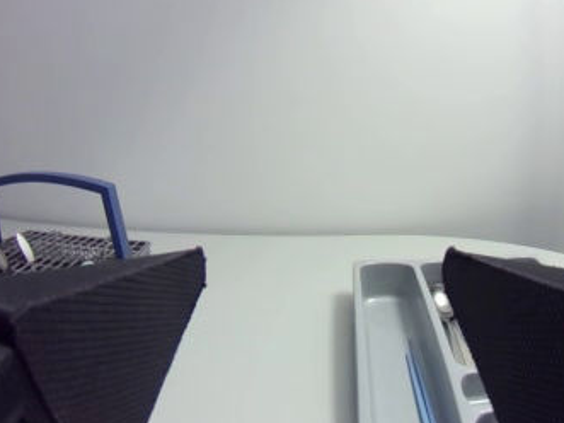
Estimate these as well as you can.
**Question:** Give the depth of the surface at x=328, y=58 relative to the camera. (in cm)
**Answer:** 72.8

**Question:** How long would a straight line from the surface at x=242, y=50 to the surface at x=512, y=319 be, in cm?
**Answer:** 76.6

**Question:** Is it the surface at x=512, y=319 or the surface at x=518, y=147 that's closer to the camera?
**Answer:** surface at x=512, y=319

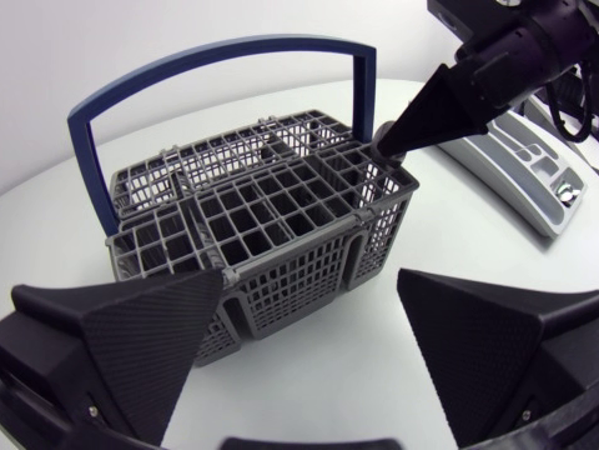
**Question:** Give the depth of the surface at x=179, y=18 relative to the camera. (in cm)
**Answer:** 40.1

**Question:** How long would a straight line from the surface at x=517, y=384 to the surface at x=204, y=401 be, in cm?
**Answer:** 23.3

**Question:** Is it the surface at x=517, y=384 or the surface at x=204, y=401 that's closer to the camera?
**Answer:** surface at x=517, y=384

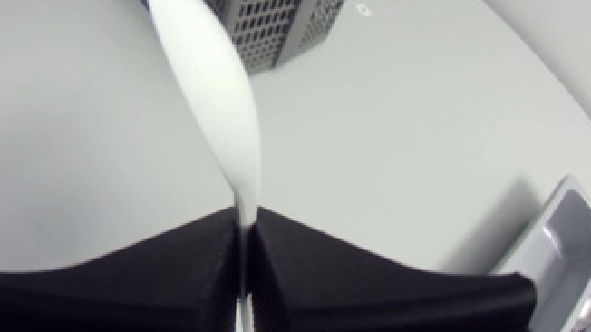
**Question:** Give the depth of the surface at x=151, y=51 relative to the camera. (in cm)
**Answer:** 33.0

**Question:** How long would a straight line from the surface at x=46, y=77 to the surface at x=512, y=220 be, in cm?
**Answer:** 44.3

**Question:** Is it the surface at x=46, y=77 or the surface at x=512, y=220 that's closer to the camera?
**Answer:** surface at x=46, y=77

